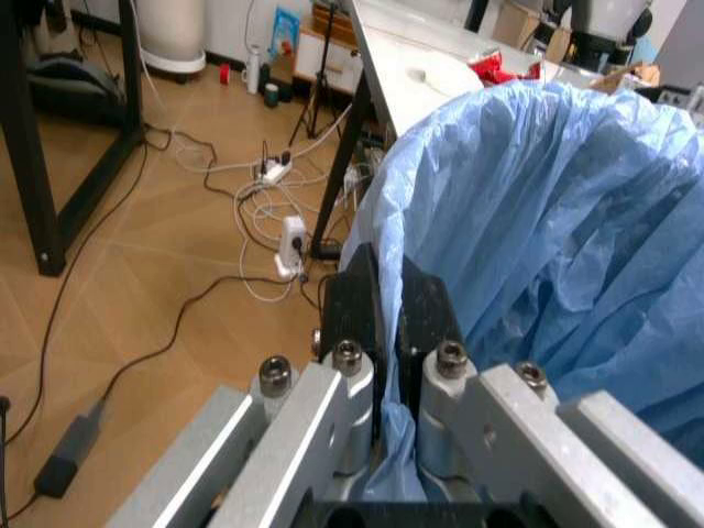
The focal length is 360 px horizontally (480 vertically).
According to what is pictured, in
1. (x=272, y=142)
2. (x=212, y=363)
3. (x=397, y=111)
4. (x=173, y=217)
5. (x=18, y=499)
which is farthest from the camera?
(x=272, y=142)

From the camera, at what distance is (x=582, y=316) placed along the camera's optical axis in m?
0.199

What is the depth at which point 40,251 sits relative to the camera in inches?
40.02

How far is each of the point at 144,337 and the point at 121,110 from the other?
0.920 metres

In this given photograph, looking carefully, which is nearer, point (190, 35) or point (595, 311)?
point (595, 311)

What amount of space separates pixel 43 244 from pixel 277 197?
2.822 ft

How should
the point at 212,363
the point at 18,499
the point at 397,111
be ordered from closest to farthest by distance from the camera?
the point at 397,111 < the point at 18,499 < the point at 212,363

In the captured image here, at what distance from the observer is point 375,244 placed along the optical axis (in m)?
0.107

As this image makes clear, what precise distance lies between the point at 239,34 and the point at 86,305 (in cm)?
180.7

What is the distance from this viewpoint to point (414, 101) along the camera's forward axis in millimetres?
408

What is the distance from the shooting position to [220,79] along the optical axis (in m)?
2.245

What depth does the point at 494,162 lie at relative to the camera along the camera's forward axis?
0.537 feet

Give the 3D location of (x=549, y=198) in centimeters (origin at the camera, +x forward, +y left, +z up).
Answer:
(18.2, -10.2, 2.5)

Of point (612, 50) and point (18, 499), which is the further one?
point (612, 50)

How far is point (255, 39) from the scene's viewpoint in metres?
2.377

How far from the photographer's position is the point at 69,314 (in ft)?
3.311

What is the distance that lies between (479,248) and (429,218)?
0.170ft

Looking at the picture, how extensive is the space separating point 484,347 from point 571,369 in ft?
0.161

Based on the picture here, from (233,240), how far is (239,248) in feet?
0.136

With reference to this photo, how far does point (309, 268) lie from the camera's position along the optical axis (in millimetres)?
1337

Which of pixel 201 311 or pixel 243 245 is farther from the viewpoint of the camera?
pixel 243 245

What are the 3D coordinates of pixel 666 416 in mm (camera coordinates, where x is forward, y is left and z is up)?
(181, -162, -58)

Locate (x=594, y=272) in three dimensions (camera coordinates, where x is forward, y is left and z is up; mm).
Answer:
(191, -132, -3)
